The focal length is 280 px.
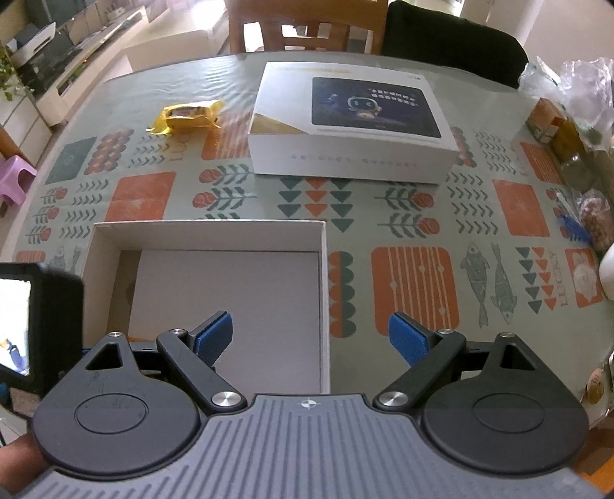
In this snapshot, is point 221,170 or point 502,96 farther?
point 502,96

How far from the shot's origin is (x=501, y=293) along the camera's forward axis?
29.7 cm

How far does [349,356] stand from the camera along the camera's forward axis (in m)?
0.266

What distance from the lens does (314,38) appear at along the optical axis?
2.017ft

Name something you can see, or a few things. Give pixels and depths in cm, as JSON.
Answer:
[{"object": "closed white carton", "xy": [353, 123], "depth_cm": 30.6}, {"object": "patterned tablecloth", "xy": [518, 207], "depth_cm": 35.6}, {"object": "open box", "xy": [207, 234], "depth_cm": 26.9}]

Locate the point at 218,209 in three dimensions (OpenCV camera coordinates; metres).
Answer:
(-0.112, -0.044, 0.334)

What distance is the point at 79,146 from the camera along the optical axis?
0.389 metres

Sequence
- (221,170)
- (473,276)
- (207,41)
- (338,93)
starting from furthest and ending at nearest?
(207,41), (221,170), (338,93), (473,276)

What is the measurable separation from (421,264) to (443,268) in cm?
3.0

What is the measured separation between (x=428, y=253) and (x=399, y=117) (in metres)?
0.170

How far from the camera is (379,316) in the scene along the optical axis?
285 mm

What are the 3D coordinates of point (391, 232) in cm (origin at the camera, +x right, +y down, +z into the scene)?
(9.5, -1.6, 32.8)

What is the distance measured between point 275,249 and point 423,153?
0.206 metres

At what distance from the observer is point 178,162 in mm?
366

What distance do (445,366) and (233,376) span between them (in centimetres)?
22.8

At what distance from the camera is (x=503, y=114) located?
0.466m

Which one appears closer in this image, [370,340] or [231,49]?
[370,340]

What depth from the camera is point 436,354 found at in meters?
0.075
